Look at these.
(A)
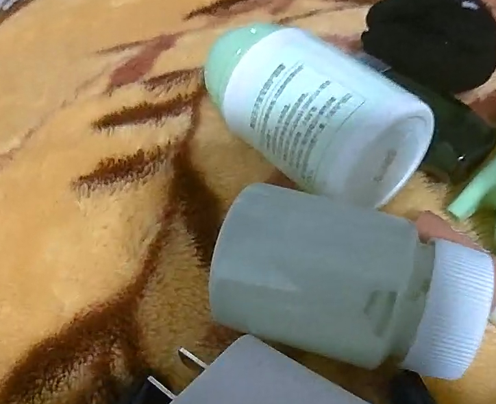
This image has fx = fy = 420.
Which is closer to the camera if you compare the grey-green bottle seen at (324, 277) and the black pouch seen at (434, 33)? The grey-green bottle.
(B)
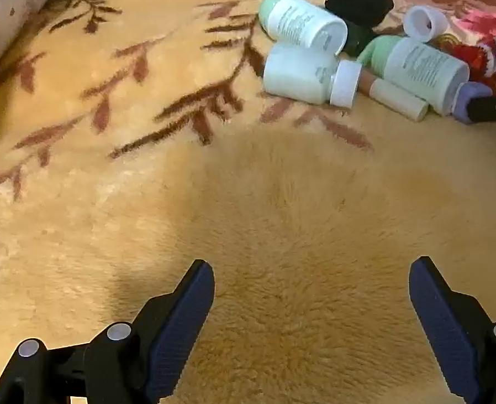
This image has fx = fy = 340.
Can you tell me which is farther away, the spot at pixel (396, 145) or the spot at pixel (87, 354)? The spot at pixel (396, 145).
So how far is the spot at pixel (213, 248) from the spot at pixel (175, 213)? ~2.9 centimetres.
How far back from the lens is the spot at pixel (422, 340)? ~11.6 centimetres.
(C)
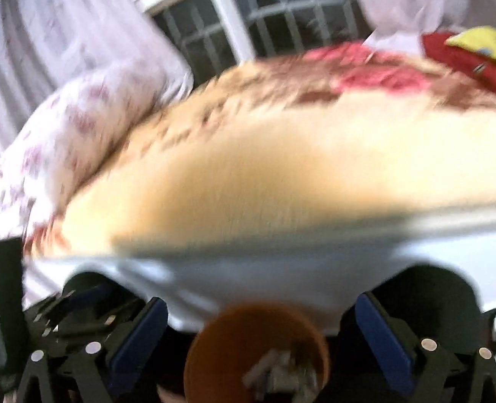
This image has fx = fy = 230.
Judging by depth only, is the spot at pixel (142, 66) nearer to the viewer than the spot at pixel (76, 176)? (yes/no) No.
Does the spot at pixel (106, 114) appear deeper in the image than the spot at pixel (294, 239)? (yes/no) Yes.
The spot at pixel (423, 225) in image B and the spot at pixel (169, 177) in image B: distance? ~13.5 centimetres.
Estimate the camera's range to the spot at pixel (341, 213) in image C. ~16.7 centimetres.
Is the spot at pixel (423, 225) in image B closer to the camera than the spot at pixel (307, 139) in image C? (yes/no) Yes.
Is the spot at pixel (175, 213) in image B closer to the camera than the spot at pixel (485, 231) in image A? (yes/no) No.
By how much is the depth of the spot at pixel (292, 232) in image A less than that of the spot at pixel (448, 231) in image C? 5.9 centimetres.
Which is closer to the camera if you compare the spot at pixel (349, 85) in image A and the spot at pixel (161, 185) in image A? The spot at pixel (349, 85) in image A.
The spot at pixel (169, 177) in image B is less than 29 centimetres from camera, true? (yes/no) Yes.
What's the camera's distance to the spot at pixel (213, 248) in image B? ~15.2 centimetres.
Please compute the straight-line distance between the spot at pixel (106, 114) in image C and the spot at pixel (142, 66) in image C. ~31.1 centimetres.
